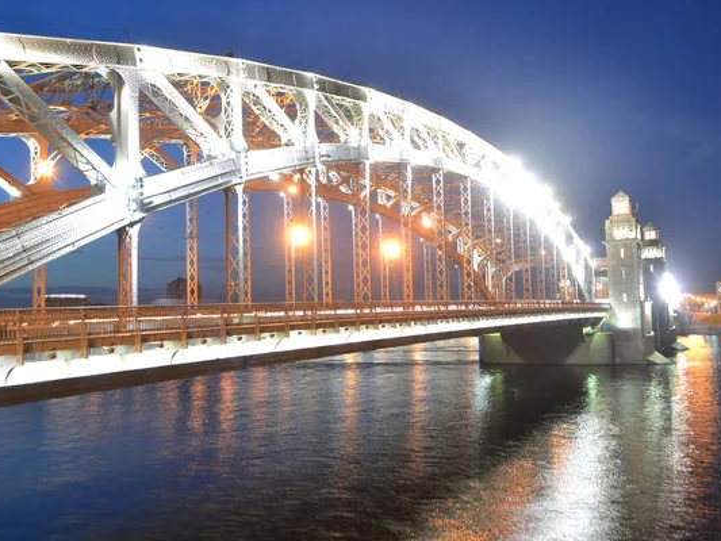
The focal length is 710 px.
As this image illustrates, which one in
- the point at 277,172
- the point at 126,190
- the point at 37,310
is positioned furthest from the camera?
the point at 277,172

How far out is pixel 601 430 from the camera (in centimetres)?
3537

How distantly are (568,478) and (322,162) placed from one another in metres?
17.3

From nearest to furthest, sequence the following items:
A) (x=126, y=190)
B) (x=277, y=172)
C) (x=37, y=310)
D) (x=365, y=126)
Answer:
(x=37, y=310), (x=126, y=190), (x=277, y=172), (x=365, y=126)

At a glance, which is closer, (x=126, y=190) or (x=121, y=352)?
(x=121, y=352)

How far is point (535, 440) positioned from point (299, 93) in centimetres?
1957

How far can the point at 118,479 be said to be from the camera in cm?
2514

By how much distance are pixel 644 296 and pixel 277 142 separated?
168 feet

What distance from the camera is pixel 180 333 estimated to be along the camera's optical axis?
60.6 feet

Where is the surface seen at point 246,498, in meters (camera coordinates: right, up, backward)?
(-3.68, -7.39, -23.02)

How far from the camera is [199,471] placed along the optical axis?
2643cm

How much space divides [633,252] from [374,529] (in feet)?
195

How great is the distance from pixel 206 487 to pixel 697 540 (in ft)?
50.2

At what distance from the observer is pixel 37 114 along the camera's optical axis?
20.8 m

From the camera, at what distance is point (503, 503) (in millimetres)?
22930

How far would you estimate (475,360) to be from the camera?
78331 millimetres

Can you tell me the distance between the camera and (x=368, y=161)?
36435 mm

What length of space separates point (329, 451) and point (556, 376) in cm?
3454

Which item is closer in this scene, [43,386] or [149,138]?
[43,386]

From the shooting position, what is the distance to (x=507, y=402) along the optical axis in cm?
4495

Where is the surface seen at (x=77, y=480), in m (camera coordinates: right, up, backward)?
(-9.97, -7.42, -25.07)

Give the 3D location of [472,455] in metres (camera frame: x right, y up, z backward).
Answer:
(4.76, -7.82, -29.96)

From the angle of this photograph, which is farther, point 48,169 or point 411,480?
point 48,169
